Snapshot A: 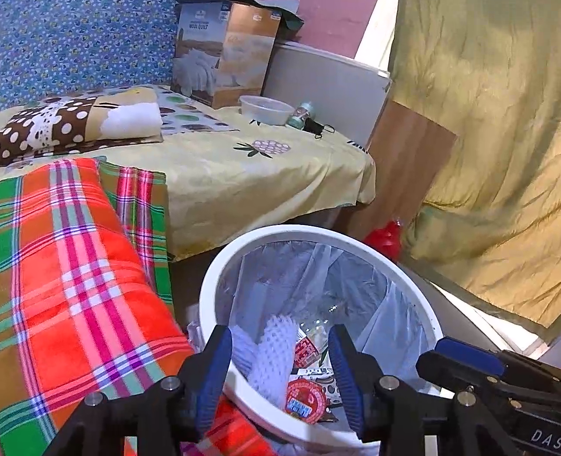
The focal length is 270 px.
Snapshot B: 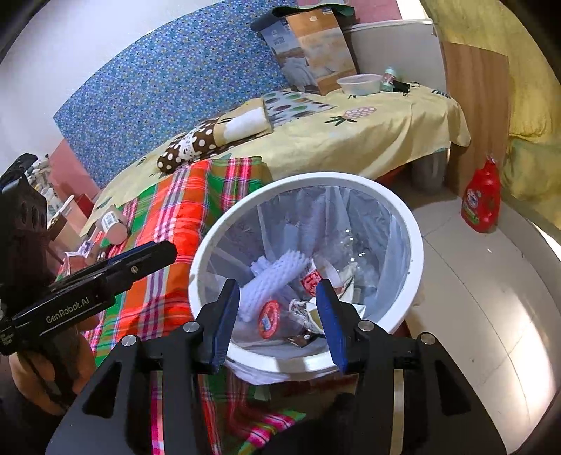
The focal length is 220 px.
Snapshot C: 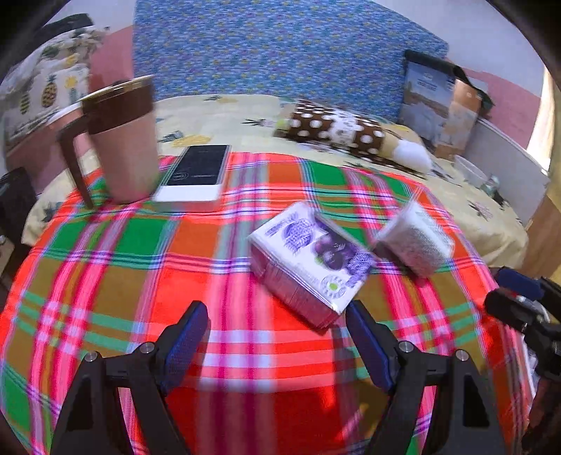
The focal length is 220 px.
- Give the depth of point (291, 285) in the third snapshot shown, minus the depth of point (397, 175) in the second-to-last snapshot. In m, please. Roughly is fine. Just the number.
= -0.84
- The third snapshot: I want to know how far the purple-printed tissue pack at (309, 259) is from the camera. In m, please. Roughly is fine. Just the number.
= 0.12
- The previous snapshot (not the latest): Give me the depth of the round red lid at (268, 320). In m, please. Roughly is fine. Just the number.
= 0.23
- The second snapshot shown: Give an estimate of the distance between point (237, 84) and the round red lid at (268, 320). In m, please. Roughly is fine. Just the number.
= 1.46
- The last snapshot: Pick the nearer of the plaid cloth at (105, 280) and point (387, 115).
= plaid cloth at (105, 280)
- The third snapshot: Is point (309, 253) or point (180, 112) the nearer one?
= point (309, 253)
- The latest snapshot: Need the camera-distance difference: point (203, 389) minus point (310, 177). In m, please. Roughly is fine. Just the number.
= -0.14
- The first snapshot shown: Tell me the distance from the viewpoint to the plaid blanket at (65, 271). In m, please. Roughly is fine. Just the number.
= 0.16
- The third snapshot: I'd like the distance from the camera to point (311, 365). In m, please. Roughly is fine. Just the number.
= 0.11
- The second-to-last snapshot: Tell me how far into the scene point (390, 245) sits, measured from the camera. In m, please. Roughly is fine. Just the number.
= 0.22
